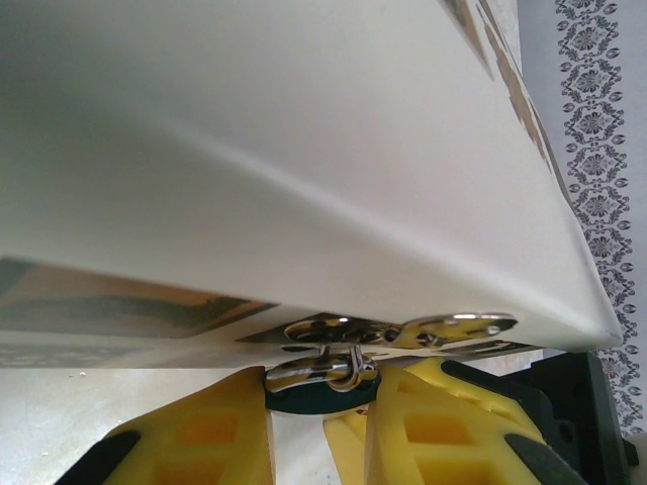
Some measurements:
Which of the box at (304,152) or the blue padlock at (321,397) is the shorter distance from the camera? the box
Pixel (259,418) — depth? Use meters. Pixel (259,418) sits about 0.068 m away.
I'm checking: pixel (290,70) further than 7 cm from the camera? no
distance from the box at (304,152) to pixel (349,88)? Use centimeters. I'd say 1.2 cm.
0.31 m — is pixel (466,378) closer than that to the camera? yes
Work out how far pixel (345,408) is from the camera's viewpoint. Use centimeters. The depth is 7.9 cm.
